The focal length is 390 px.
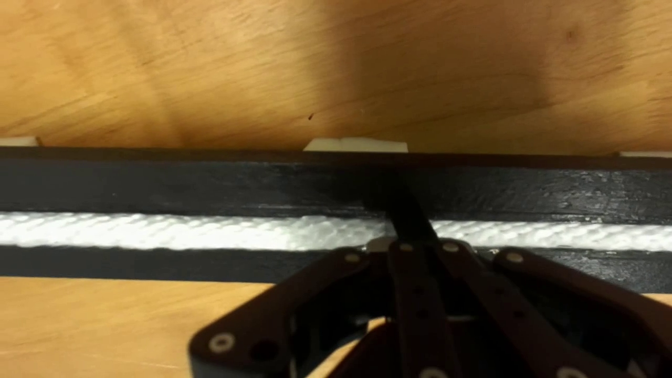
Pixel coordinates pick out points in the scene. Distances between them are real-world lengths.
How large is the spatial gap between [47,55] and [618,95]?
11.54 inches

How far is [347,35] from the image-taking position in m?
0.188

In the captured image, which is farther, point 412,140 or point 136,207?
point 412,140

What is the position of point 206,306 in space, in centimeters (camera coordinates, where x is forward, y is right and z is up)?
(27.9, -9.5, -8.3)

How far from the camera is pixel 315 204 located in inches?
6.60

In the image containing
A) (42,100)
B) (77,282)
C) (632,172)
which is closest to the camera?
(632,172)

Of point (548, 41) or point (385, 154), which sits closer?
point (385, 154)

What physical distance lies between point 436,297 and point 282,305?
3.8 centimetres

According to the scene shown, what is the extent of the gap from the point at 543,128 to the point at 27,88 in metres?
0.278

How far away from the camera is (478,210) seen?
16.6 centimetres

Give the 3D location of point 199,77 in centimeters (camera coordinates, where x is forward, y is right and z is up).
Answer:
(20.1, -7.2, 5.9)

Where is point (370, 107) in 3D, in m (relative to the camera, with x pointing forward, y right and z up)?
(0.204, 0.017, 0.045)

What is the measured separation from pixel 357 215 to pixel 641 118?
0.160 m

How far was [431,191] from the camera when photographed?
0.532ft

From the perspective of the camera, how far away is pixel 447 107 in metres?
0.202

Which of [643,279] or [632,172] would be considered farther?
[643,279]

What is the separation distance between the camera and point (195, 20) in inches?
7.40

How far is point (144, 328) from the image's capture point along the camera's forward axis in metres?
0.292

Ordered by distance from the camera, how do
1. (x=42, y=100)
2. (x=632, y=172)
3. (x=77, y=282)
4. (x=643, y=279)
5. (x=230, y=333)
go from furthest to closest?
(x=77, y=282) > (x=42, y=100) > (x=643, y=279) > (x=632, y=172) > (x=230, y=333)

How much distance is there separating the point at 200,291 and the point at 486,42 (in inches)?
9.32

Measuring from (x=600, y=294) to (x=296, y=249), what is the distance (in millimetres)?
118

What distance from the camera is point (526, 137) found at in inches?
8.19

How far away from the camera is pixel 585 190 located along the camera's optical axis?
16.0cm
